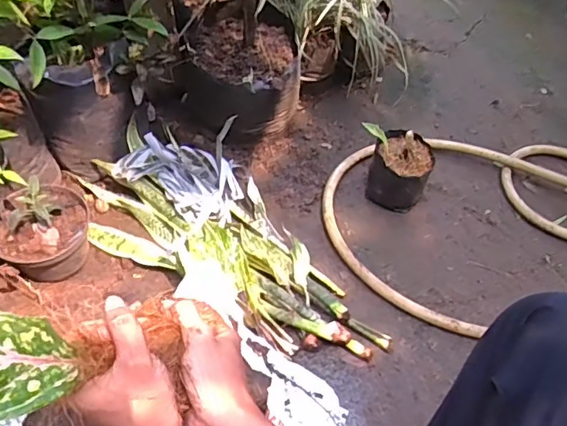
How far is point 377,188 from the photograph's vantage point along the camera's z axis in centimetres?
99.3

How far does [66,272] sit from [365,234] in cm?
52.0

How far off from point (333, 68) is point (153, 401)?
920 mm

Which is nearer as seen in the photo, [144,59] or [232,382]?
[232,382]

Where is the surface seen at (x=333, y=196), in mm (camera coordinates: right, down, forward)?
(98, -33, 1008)

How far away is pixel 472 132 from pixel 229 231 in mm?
613

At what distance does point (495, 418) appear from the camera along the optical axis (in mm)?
396

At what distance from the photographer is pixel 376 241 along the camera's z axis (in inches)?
37.53

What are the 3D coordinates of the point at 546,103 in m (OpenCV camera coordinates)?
(0.641, -0.266, 1.216)

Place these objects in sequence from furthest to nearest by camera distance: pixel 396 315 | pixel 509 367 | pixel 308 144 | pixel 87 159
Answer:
pixel 308 144
pixel 87 159
pixel 396 315
pixel 509 367

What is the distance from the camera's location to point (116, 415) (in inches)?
15.38

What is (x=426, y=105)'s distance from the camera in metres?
1.200

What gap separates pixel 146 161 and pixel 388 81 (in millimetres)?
574

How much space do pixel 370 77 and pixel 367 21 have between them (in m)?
0.151

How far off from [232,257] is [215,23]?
49.0cm

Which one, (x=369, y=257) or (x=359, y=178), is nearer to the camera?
(x=369, y=257)

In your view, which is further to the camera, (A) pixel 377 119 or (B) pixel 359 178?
(A) pixel 377 119

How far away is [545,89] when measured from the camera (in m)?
1.256

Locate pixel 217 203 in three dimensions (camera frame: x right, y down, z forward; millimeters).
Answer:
(-118, -18, 936)

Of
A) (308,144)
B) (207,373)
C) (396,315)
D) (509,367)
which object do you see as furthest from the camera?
(308,144)

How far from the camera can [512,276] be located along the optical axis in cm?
93.0

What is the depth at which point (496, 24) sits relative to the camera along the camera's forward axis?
4.479 ft

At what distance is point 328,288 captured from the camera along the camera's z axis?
880mm
